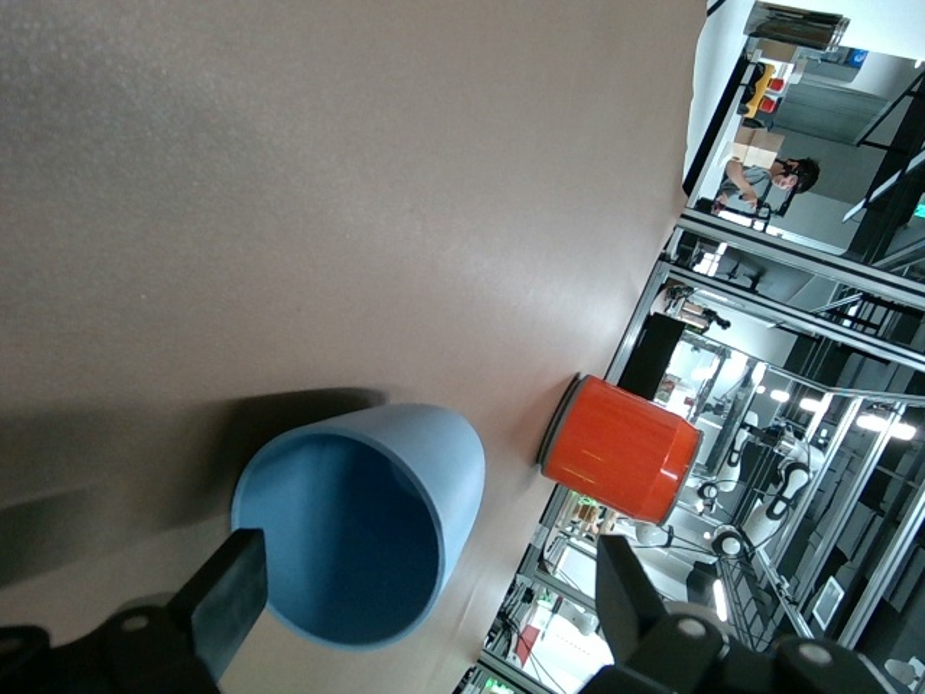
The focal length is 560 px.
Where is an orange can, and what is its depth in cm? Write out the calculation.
Location: (617, 448)
Edges: (595, 499), (642, 398)
Size in the image = sqrt((642 - 595)**2 + (499 - 398)**2) = 111 px
Physical size ~ 16.9 cm
Depth = focal length * physical size / size in the image = 560 * 16.9 / 111 = 85.3 cm
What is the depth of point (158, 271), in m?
0.131
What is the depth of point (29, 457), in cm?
12.1
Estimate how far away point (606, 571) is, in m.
0.137
